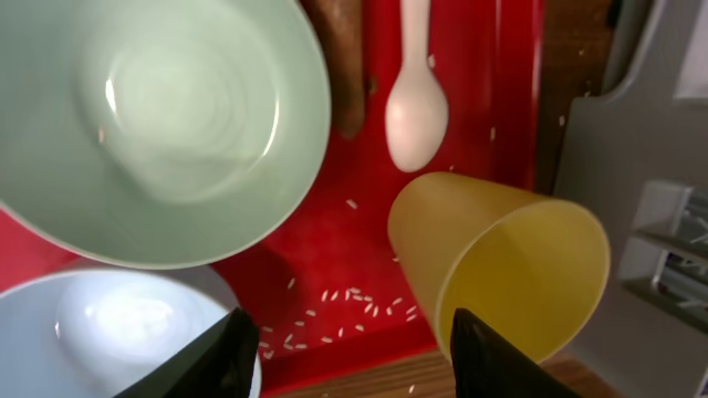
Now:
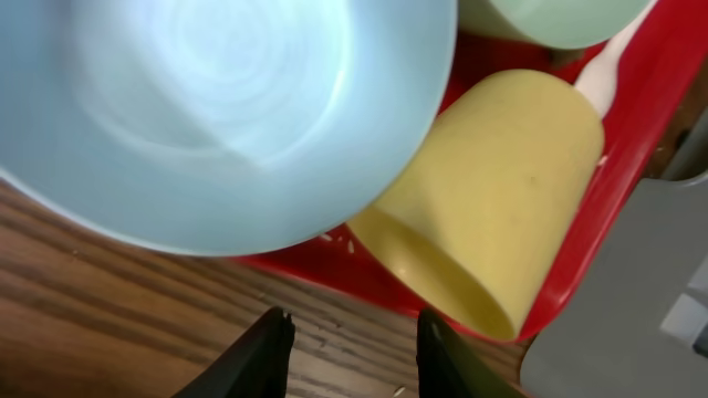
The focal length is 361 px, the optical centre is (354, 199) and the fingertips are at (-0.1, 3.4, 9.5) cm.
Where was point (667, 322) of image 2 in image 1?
[625, 266]
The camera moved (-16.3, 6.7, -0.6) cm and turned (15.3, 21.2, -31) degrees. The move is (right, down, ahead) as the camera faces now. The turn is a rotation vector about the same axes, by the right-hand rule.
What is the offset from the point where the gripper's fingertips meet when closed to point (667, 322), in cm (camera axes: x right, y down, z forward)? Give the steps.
Match in image 1: (625, 266)
Lens distortion: small
Corrected for the turn = (625, 266) rotated by (-15.3, -21.2, 31) degrees = (390, 446)
Shift in x = 390 - 667 = -277 px
Pixels from centre = 390 - 354 = 36 px
Depth = (focal length * move right - pixels from centre * move ahead) / shift = (361 * (-16.3) - 36 * (-0.6)) / (-277) = (-5884.3 - (-21.6)) / (-277) = -5862.7 / (-277) = 21.2 cm
Right of the camera ~ 18.7 cm
Down from the camera ~ 7.3 cm
From the fingertips = (right, down, depth) - fingertips = (18.7, 7.3, 21.2) - (-0.1, 3.4, 9.5) = (18.8, 3.9, 11.7) cm
Would the fingertips close on that exact spot? no
